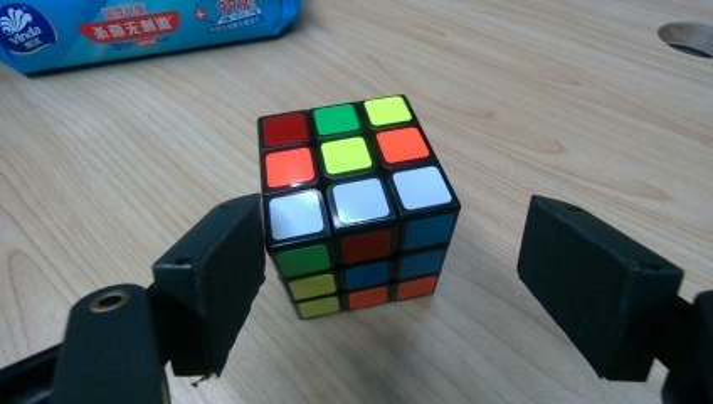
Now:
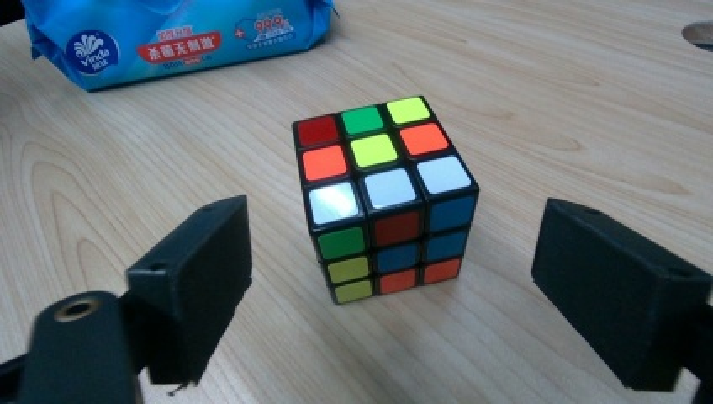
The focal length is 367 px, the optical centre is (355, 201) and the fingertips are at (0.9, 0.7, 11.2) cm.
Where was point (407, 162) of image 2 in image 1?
[383, 171]
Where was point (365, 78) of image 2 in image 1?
[340, 71]
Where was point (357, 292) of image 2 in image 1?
[323, 307]
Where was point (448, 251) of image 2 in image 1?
[423, 269]
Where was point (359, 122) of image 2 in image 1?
[332, 121]
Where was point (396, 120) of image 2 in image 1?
[373, 121]
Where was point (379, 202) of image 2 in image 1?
[348, 216]
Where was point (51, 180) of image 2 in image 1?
out of view
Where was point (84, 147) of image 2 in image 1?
[21, 142]
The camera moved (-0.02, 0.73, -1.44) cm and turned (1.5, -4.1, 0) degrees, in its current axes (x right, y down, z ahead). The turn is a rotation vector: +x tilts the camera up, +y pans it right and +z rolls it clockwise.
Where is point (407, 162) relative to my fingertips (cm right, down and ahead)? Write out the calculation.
Match in image 1: (383, 171)
Lens distortion: small
Corrected for the turn = (383, 171) rotated by (-1.5, 4.1, 0) degrees = (410, 180)
Parallax in y = 180 - 162 = 18 px
Pixels from centre = 180 - 201 = -21 px
Depth = (focal length × move down - pixels from centre × move ahead) / parallax = (367 × 0.73 - (-21) × (-1.44)) / 18 = (267.91 - 30.24) / 18 = 237.67 / 18 = 13.2 cm
Right of the camera = (x - centre x) × depth / focal length = (407 - 355) × 13.2 / 367 = 1.9 cm
Down from the camera = (y - centre y) × depth / focal length = (162 - 201) × 13.2 / 367 = -1.4 cm
Offset = (right, down, depth) - fingertips = (1.9, -1.4, 13.2) - (0.9, 0.7, 11.2) = (1.0, -2.1, 2.0) cm
Would the fingertips close on that exact spot? no
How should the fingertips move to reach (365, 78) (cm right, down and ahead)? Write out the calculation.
Match in image 1: (340, 71)
Lens distortion: small
Corrected for the turn = (340, 71) rotated by (-1.5, 4.1, 0) degrees = (366, 82)
Parallax in y = 82 - 78 = 4 px, too small to triangulate
Estimated depth ≈ 26.2 cm
Right of the camera = (x - centre x) × depth / focal length = (365 - 355) × 26.2 / 367 = 0.7 cm
Down from the camera = (y - centre y) × depth / focal length = (78 - 201) × 26.2 / 367 = -8.8 cm
Offset = (right, down, depth) - fingertips = (0.7, -8.8, 26.2) - (0.9, 0.7, 11.2) = (-0.2, -9.5, 15.0) cm
Would the fingertips close on that exact spot? no
